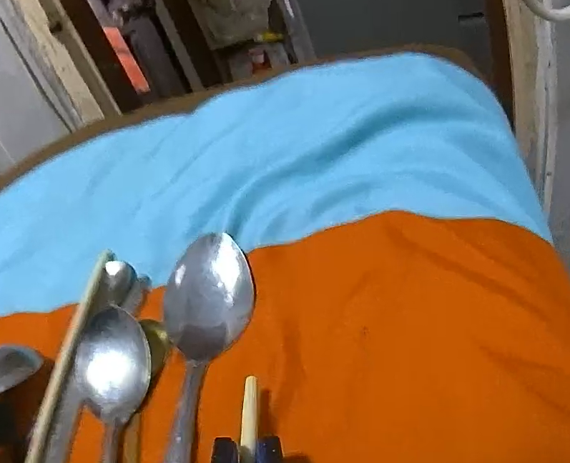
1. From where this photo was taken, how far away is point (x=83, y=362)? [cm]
Maybe 15 cm.
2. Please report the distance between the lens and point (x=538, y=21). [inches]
About 21 in from the camera.
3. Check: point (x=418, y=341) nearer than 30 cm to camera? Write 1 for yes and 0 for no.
1
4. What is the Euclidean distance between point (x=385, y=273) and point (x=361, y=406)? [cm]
approx 6 cm
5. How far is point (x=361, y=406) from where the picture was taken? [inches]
Looks like 5 in.
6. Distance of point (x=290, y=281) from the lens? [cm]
I'd estimate 18 cm.
